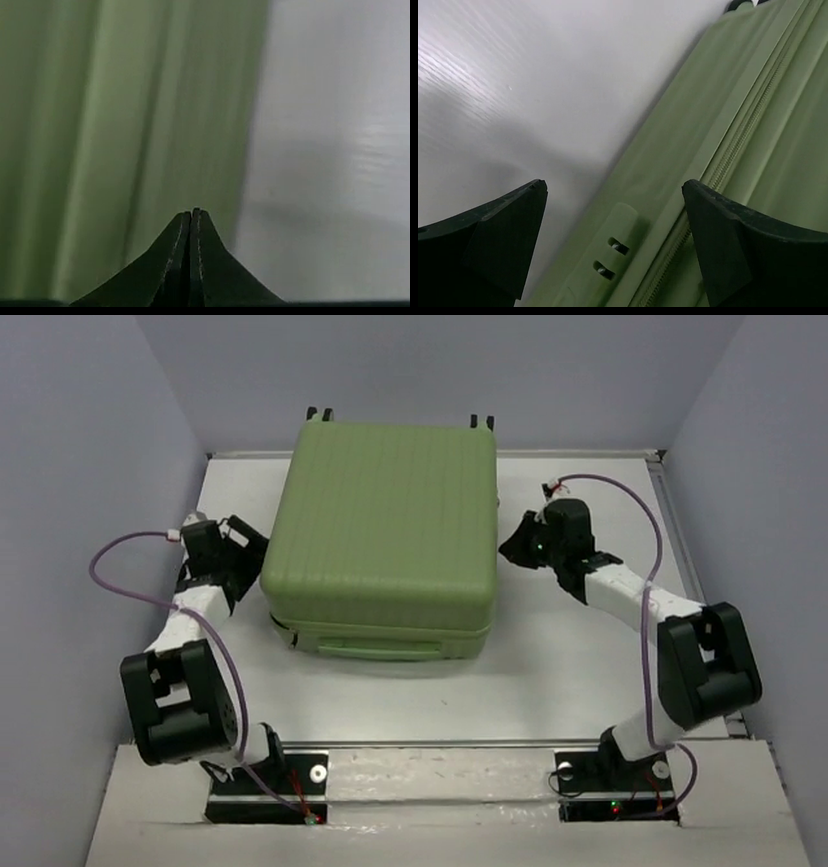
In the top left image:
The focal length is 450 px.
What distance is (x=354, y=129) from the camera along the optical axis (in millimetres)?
232

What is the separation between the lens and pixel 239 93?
25.0cm

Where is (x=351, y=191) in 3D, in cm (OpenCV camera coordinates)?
(7.4, 2.0, 23.0)

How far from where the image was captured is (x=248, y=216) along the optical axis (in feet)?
0.84

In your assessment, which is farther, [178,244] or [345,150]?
[345,150]

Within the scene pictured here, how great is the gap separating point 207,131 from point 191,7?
0.202 ft

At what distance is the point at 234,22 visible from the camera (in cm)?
24.3

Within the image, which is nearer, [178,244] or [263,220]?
[178,244]

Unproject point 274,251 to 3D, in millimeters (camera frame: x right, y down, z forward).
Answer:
(37, 53, 247)

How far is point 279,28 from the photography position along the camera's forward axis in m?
0.26

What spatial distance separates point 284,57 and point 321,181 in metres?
0.07

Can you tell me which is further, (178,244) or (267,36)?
(267,36)

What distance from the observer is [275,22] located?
0.847ft

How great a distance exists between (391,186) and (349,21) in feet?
0.29

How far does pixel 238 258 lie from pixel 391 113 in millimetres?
112

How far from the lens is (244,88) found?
253 millimetres

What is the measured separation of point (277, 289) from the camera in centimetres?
24.4

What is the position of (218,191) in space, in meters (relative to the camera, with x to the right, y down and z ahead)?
(0.006, 0.021, 0.244)

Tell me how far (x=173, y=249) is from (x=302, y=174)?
0.15 m

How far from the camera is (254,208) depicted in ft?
0.83

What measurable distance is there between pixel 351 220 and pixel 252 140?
6.9 cm
